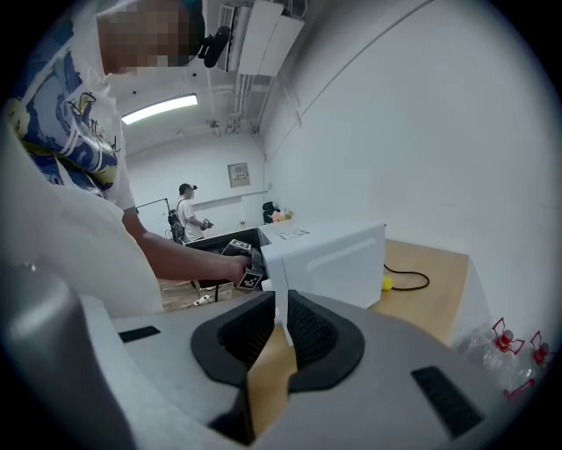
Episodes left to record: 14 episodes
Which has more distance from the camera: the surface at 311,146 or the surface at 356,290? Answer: the surface at 311,146
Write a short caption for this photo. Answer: Gripper view of two people in a white room
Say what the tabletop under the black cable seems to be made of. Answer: It seems to be made of light wood or a wood-look laminate.
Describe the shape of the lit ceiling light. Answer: It is a long, narrow, straight strip.
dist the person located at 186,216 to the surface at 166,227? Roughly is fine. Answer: 1.4 m
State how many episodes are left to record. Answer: 14 episodes
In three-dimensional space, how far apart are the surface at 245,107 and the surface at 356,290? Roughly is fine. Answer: 3.0 m
